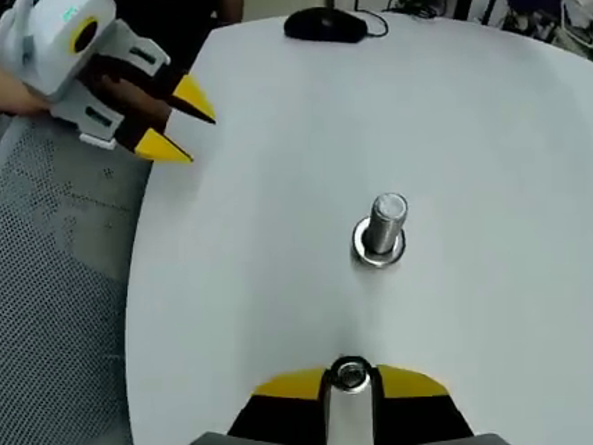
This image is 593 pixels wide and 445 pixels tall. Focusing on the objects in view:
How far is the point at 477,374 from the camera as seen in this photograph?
160 millimetres

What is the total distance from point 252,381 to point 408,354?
0.366 ft

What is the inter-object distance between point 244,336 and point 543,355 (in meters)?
0.24

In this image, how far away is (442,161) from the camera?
9.35 inches

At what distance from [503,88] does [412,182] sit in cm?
22.0

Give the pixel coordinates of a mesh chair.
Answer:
(45,325)

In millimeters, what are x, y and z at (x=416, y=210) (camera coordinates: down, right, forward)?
(-11, 96, 221)

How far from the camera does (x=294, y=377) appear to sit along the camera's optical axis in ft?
0.31

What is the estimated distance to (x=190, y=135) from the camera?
29.1 cm

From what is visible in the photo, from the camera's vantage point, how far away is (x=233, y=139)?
0.913ft

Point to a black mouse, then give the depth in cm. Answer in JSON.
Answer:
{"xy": [323, 27], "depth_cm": 32.0}

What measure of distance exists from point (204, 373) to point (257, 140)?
208mm

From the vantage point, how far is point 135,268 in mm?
233

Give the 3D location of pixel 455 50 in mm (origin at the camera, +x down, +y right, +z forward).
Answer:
(-249, 211, 314)

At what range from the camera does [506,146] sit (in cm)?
23.7

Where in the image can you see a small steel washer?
[351, 374]

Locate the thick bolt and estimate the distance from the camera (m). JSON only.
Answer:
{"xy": [383, 228], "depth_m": 0.161}

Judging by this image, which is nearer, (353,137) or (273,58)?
(353,137)

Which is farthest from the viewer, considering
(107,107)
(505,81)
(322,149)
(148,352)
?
(505,81)

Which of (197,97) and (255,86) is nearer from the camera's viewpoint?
(197,97)

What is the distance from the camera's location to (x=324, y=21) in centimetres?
31.8
